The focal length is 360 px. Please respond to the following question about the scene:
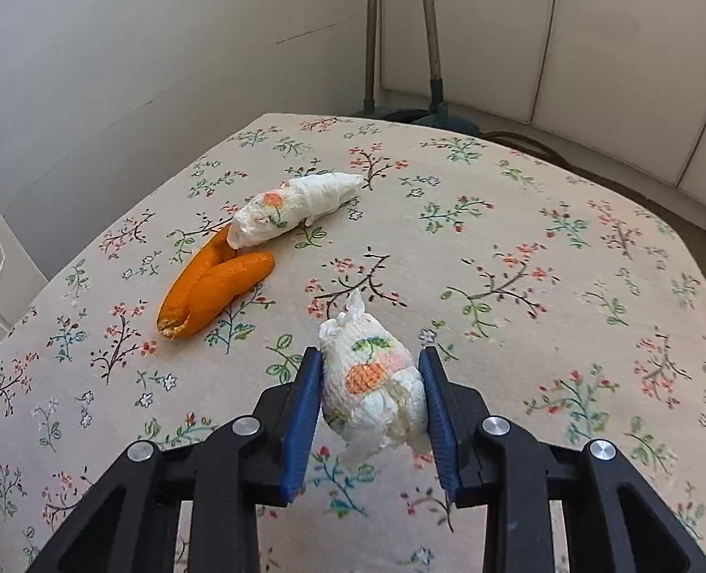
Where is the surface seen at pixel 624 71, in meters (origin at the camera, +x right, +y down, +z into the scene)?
(0.548, -0.434, 0.472)

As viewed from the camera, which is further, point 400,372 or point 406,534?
point 406,534

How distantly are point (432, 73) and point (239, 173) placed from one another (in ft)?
1.49

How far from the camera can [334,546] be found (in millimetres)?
125

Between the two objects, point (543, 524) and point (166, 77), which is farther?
point (166, 77)

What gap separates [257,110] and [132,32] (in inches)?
10.53

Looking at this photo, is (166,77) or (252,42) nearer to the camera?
(166,77)

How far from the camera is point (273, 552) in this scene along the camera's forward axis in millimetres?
123

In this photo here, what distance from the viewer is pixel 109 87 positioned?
1.003ft

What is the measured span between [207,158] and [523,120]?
0.71 m

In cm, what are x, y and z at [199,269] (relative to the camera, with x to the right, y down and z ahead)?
(-9.2, -0.9, 20.1)

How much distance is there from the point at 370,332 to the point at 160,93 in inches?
17.78

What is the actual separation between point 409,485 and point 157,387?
0.463 ft

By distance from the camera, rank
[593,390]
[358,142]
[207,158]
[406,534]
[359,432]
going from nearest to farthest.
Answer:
[359,432] → [406,534] → [593,390] → [358,142] → [207,158]

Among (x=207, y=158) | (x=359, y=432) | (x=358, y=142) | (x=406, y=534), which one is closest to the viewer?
(x=359, y=432)

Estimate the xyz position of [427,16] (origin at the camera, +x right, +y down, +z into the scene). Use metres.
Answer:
(0.121, -0.460, 0.475)

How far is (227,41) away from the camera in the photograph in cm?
41.4

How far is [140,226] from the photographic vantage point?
258 millimetres

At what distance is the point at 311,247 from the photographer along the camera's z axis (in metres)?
0.22

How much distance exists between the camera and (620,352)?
16.5cm

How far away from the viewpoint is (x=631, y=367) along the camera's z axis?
15.9 cm

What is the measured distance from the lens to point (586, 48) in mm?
490

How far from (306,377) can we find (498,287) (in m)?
0.14
